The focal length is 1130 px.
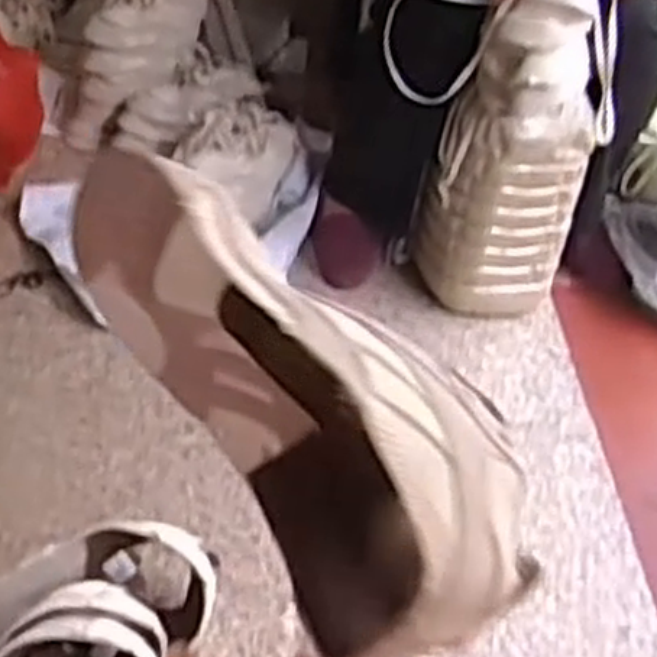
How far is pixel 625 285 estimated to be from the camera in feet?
5.303

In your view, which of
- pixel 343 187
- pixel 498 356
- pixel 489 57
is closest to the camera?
pixel 489 57

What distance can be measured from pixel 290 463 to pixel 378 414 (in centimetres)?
15.0

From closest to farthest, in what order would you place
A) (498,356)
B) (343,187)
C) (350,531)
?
(350,531) < (498,356) < (343,187)

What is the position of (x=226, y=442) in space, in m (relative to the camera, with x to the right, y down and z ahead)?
(-0.047, 0.052, 0.523)

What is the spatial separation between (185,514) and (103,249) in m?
0.780

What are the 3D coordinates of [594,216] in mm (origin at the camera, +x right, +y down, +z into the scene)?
(388, -164, 1643)

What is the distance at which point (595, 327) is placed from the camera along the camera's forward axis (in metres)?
1.576

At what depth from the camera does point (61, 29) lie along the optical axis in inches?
80.77

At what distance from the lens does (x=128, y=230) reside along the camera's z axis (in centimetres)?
44.8

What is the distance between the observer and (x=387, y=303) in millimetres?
1556

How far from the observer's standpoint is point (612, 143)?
4.848 feet

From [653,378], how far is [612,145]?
316 mm

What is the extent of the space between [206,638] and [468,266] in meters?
0.645

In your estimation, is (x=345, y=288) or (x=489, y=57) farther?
(x=345, y=288)

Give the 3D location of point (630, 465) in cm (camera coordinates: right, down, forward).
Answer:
(36.0, 16.3, 134.3)

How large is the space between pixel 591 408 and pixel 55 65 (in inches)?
47.01

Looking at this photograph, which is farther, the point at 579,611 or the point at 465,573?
the point at 579,611

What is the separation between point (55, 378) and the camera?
1.337m

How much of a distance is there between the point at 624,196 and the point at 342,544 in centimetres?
127.3

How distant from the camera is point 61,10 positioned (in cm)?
208.5

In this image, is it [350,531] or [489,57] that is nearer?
[350,531]

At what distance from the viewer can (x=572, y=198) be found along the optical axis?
4.824 ft
